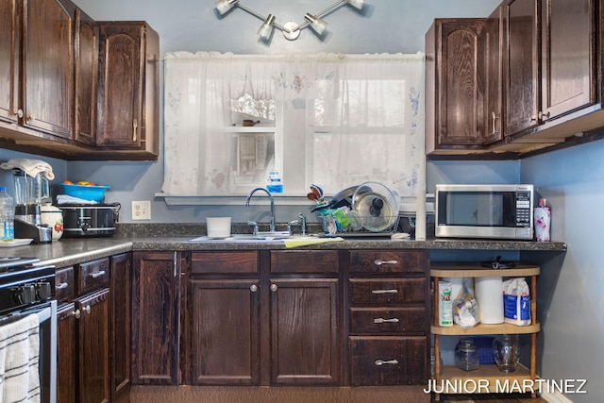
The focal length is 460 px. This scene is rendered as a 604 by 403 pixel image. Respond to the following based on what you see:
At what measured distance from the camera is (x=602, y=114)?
1.66 m

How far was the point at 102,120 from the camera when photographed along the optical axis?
2543mm

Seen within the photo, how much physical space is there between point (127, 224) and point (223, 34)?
50.9 inches

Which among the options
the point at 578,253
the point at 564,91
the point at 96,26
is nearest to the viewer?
the point at 564,91

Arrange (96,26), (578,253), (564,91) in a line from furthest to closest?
1. (96,26)
2. (578,253)
3. (564,91)

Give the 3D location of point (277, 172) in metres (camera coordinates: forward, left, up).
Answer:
(2.80, 0.15, 0.18)

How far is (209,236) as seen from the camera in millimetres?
2570

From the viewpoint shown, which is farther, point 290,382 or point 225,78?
point 225,78

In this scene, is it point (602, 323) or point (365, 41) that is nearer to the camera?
point (602, 323)

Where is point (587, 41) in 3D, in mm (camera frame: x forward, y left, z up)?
(1579, -974, 547)

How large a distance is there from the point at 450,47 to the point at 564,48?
0.87 metres

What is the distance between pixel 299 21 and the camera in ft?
9.29

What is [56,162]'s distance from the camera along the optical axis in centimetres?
271

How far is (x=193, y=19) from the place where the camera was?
9.30 ft

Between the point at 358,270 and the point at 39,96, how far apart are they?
5.29ft

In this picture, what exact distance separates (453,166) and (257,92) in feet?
4.17

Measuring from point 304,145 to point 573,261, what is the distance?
5.03ft

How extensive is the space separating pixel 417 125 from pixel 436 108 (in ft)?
0.68

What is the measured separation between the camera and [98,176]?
2.83m

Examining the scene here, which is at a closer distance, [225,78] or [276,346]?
[276,346]

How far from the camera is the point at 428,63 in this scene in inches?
107

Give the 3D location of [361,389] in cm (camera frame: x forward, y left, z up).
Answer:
(223, -29, -91)

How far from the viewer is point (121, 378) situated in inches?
83.6
